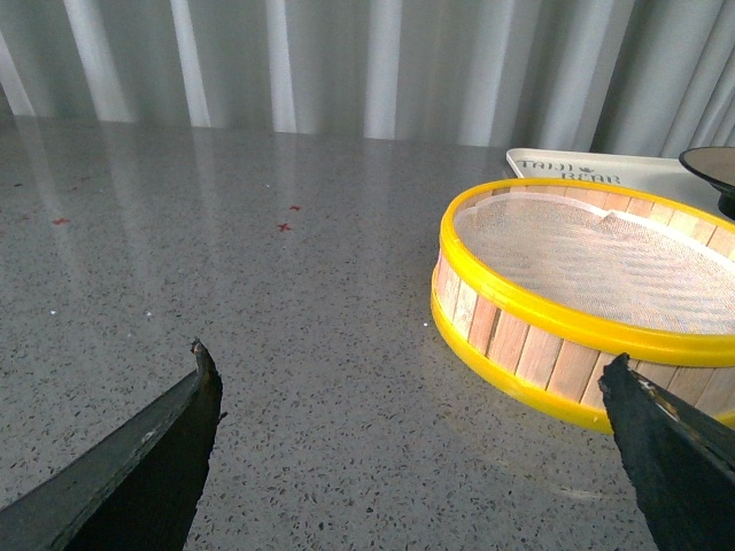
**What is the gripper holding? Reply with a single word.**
Nothing

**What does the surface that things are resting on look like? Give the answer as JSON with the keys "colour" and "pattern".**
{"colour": "grey", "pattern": "speckled"}

**Which is further into the scene, point [484, 265] or the empty yellow-rimmed bamboo steamer at [586, 288]?**
The empty yellow-rimmed bamboo steamer at [586, 288].

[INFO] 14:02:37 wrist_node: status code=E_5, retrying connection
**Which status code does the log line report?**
Status code E_5

**Which one is farther, camera-wise: point [484, 240] or point [33, 185]?**
Point [33, 185].

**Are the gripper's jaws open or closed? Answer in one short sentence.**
The gripper is open.

